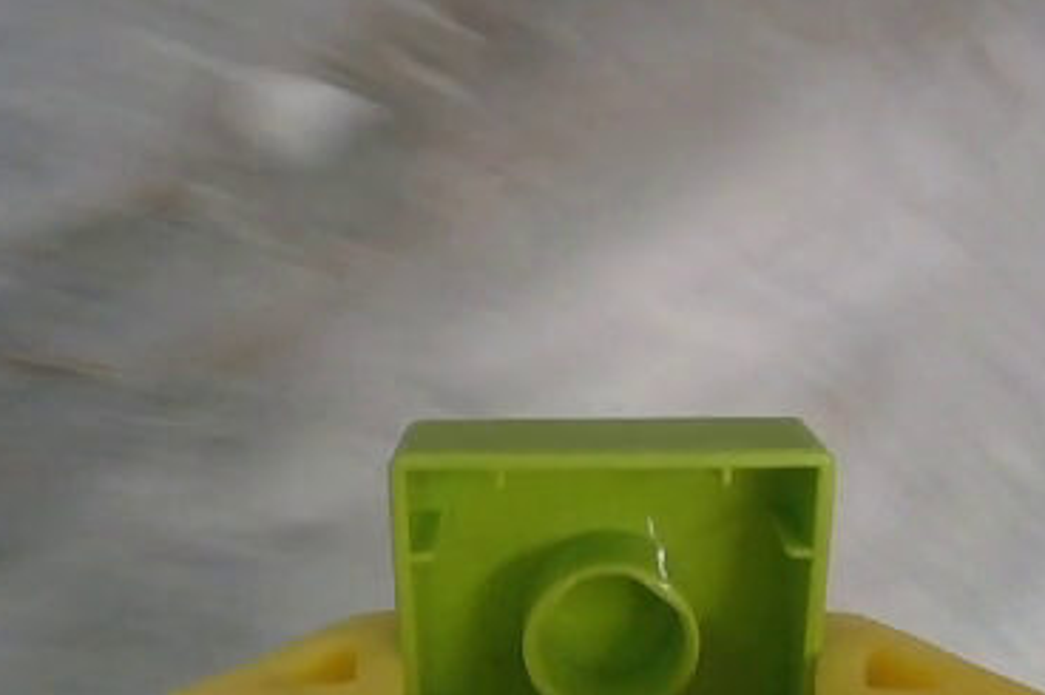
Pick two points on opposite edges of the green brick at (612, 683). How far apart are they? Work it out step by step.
Actual span ≈ 2.9 cm
Edge pixels: (407, 683), (810, 683)
Span in the image = 810 - 407 = 403 px
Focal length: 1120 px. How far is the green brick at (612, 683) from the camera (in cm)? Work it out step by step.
Distance = focal length * actual span / span in the image = 1120 * 2.9 / 403 = 8.1 cm
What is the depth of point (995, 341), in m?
0.23
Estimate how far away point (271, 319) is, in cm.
22.1
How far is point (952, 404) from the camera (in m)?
0.23
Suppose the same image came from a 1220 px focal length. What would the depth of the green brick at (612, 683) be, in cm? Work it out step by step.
Distance = focal length * actual span / span in the image = 1220 * 2.9 / 403 = 8.8 cm
